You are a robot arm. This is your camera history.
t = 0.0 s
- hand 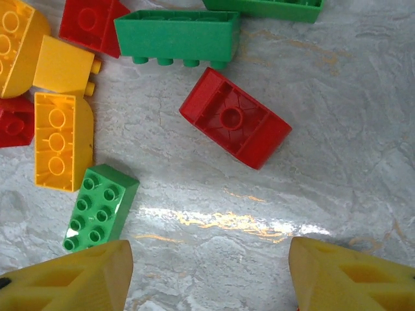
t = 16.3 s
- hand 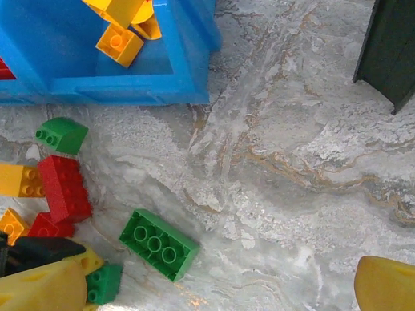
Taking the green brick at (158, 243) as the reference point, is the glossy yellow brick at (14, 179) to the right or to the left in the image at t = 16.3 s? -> Left
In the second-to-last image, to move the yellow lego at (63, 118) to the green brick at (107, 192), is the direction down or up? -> Down
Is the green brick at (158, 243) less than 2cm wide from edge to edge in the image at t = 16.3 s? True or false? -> False
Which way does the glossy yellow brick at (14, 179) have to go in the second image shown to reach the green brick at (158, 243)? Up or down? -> Down
